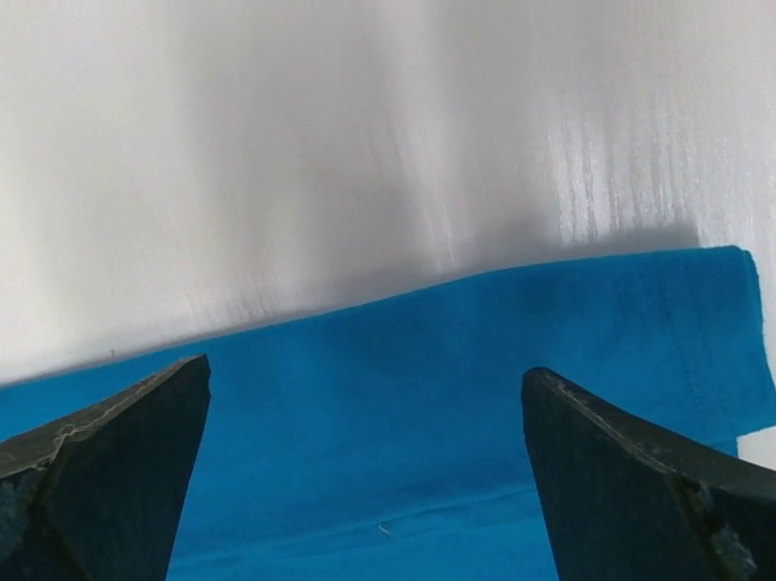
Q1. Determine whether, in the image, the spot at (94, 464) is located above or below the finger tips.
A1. Below

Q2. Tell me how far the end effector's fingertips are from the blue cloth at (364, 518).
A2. About 3.0 inches

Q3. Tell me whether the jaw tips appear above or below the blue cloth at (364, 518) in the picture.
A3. Above

